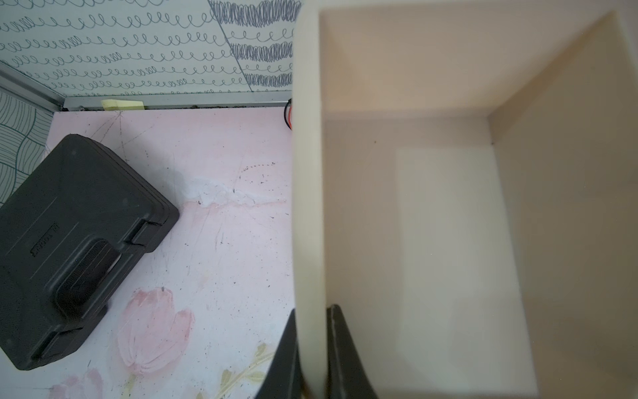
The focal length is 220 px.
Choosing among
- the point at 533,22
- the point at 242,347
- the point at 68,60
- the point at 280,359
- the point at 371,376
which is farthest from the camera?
the point at 68,60

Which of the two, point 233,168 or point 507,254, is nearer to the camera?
point 507,254

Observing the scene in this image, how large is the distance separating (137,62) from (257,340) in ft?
1.410

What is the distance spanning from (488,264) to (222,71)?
40.9 centimetres

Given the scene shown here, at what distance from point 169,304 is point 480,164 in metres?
0.403

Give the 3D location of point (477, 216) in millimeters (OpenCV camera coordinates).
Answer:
(104, 13, 143)

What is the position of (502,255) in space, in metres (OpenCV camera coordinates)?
(0.119, 0.036, 0.142)

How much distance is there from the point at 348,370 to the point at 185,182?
14.76 inches

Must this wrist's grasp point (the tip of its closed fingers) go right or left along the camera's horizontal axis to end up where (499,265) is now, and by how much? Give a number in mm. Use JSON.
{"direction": "right", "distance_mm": 117}

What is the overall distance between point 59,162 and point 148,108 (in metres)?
0.156

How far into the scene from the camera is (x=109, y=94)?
1.378 feet

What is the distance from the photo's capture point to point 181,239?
0.343 meters

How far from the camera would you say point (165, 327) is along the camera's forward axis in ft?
1.045

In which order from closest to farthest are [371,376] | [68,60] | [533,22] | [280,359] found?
[280,359]
[533,22]
[371,376]
[68,60]

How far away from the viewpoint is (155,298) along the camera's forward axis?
1.074 ft

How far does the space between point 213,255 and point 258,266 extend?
7.0cm

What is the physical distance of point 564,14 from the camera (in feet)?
0.287

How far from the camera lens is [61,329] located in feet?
0.890

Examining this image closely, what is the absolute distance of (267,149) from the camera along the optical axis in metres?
0.365

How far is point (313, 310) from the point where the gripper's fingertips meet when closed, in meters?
0.034

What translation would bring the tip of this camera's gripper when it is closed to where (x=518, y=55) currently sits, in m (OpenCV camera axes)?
(0.096, -0.112, 0.010)

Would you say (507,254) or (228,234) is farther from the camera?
(228,234)

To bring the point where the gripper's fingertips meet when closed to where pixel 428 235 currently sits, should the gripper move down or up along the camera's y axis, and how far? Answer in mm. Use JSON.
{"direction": "up", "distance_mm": 26}

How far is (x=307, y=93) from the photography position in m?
0.076

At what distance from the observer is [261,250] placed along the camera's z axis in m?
0.333

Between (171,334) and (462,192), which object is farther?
(171,334)

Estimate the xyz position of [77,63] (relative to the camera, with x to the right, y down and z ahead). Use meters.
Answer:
(-0.373, -0.193, 0.351)
